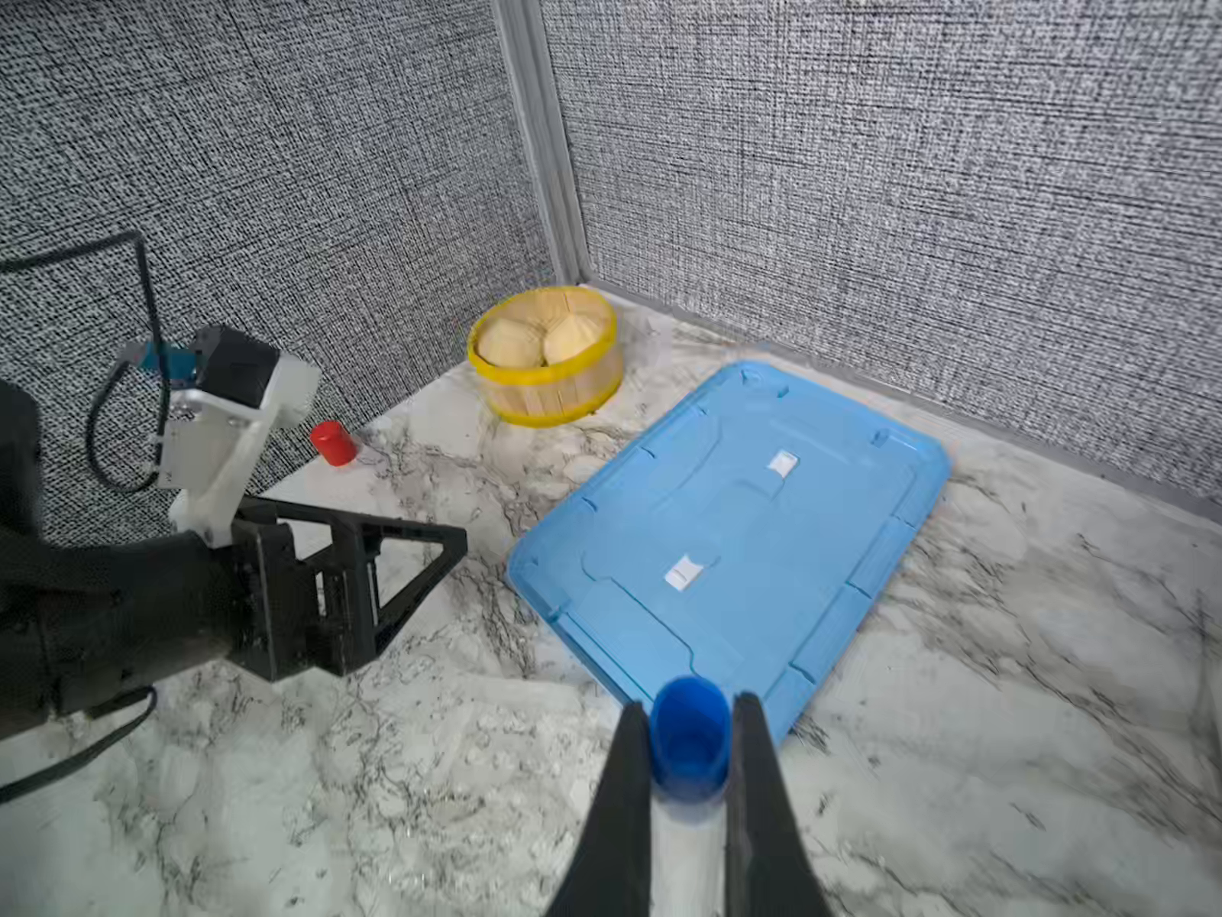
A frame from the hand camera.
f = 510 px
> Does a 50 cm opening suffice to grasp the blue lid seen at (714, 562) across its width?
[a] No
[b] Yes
b
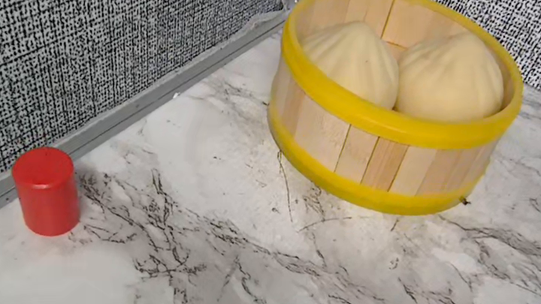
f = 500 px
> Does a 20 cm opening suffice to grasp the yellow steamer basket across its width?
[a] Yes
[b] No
a
